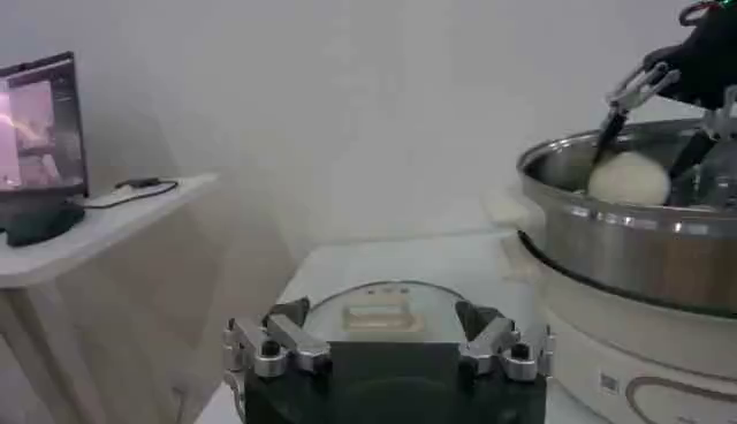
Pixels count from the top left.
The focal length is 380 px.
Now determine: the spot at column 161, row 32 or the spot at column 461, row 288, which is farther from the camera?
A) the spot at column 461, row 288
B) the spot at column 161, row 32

B

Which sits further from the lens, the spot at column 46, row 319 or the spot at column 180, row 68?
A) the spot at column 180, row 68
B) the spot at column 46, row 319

B

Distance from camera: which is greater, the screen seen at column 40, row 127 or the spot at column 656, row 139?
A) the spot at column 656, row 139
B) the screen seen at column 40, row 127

B

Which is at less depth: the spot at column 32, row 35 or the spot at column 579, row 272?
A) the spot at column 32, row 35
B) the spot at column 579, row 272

B

